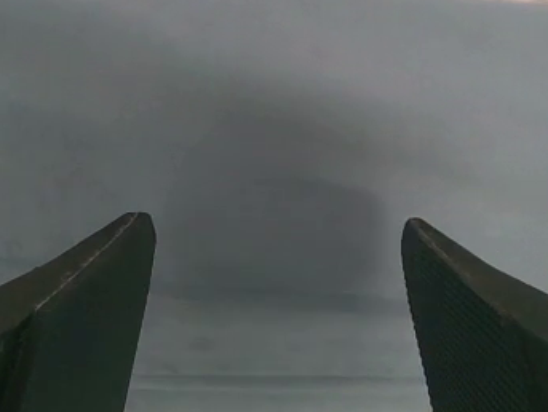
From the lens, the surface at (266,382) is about 17.9 centimetres away.
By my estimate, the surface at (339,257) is 17.0 centimetres from the camera.
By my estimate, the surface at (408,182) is 16.6 centimetres from the camera.
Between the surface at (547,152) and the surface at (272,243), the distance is 7.7 centimetres.
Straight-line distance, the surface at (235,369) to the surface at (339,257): 4.3 centimetres.
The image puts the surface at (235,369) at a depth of 17.8 centimetres.
